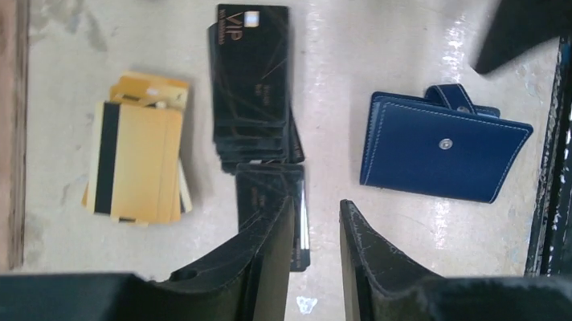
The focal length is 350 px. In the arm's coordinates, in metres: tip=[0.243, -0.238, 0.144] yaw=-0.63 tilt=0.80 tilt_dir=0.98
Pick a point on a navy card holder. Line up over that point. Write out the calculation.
Navy card holder: pixel (443, 147)
Going straight down, the gripper lands at: (329, 173)
Gap right in the picture: about 0.082 m
Gap up in the picture: about 0.022 m
Picture right, in the arm's axes = (cos(yaw), sin(yaw)) = (cos(-0.63), sin(-0.63)) = (0.808, -0.589)
Picture up, in the arm's axes = (-sin(yaw), cos(yaw)) = (0.589, 0.808)
Move = gap right * picture right + gap up * picture up = 0.082 * (0.808, -0.589) + 0.022 * (0.589, 0.808) = (0.079, -0.031) m
Target = tip + move = (0.243, -0.238) + (0.079, -0.031) = (0.322, -0.269) m
Distance to move = sqrt(0.079^2 + (-0.031)^2) = 0.085 m
Lined up before moving (within 0.02 m)? 0.085 >= 0.02, so no
